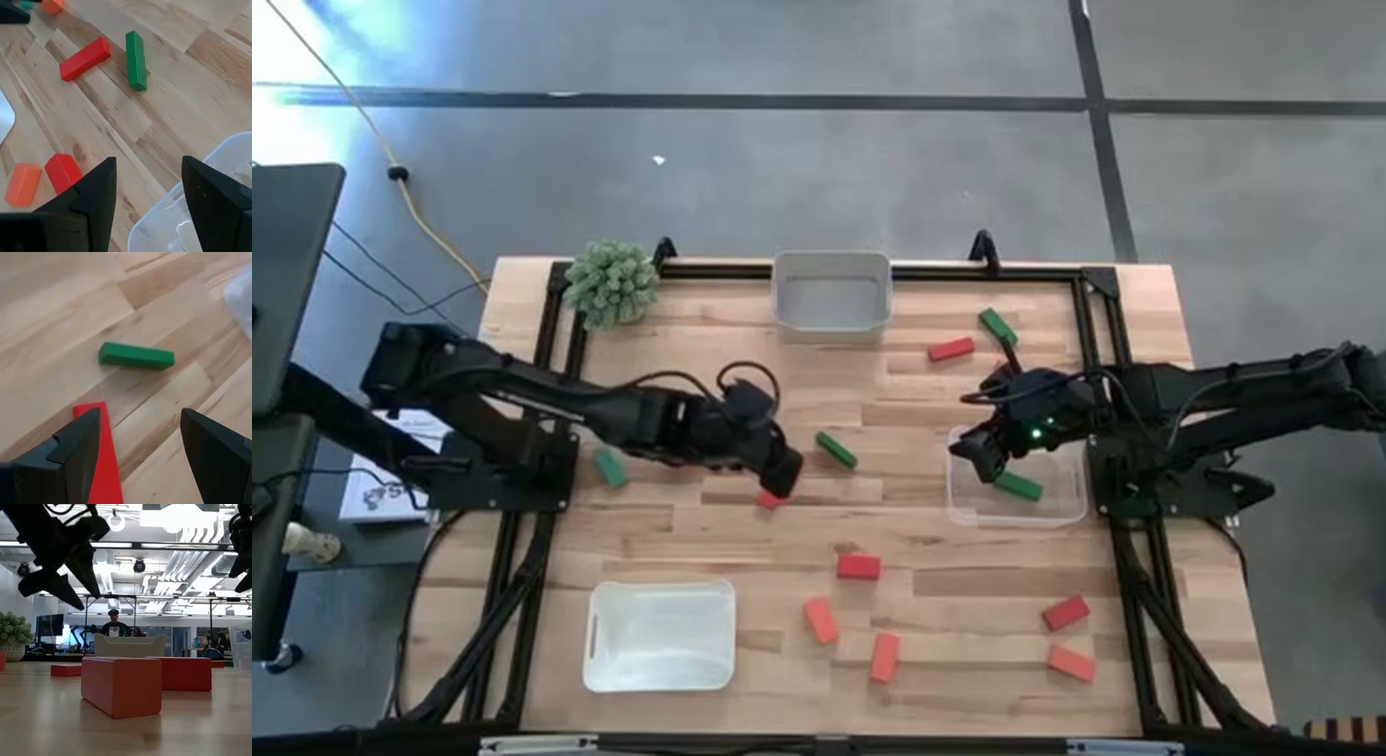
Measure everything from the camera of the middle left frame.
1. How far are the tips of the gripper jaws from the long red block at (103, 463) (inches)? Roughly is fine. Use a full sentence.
The straight-line distance between the gripper tips and the long red block at (103, 463) is 4 in.
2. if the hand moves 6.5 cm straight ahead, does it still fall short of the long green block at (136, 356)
Yes.
